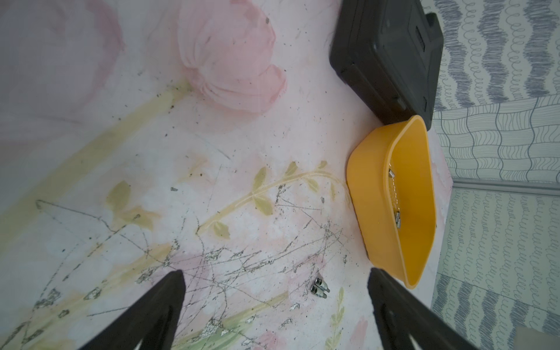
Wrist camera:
(1) What horizontal direction in the frame should the black case @ (384, 54) be shifted so that it lines up with the gripper?
Options: left | right
Solution: left
(2) To get to the storage box @ (365, 197), what vertical direction in the photo does the black case @ (384, 54) need to move in?
Options: down | up
Solution: down
(3) Give the horizontal direction the storage box @ (365, 197) has to move in to be centred in the image.
Options: left | right
Solution: left
